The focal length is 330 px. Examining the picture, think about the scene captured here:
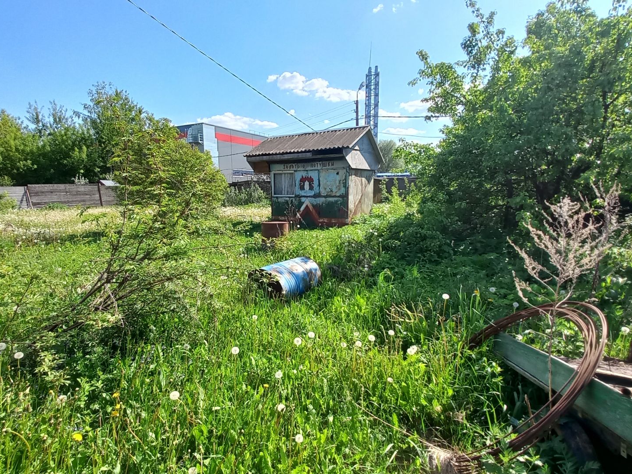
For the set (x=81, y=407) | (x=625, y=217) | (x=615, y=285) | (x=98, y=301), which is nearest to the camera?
(x=81, y=407)

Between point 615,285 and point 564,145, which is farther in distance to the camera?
point 564,145

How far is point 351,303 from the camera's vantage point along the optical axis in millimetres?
3801

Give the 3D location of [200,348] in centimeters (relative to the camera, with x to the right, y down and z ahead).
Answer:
(-98, 95, 277)

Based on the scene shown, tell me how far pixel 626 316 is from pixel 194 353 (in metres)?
3.96

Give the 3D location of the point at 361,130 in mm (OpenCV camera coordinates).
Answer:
(1631, -3832, 11749)

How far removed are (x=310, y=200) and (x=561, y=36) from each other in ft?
25.2

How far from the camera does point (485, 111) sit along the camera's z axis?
5727 mm

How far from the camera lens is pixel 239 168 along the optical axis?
135ft

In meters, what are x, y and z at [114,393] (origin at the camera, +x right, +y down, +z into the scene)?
(-1.34, 1.04, 2.15)

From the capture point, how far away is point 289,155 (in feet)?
38.1

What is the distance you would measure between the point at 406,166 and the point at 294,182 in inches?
200

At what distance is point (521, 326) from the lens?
2946 millimetres

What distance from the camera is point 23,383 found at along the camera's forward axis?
6.87ft

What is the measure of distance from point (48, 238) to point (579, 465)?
1063 cm

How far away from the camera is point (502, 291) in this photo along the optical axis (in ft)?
12.4

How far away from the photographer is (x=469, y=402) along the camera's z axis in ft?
7.85

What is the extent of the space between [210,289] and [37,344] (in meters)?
1.26

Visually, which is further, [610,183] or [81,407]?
[610,183]

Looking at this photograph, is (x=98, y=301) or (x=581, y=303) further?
(x=98, y=301)

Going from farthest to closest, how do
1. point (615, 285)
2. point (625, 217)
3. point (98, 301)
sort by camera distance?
point (625, 217) > point (615, 285) > point (98, 301)

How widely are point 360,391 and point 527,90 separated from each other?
514 centimetres

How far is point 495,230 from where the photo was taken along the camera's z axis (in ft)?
19.7
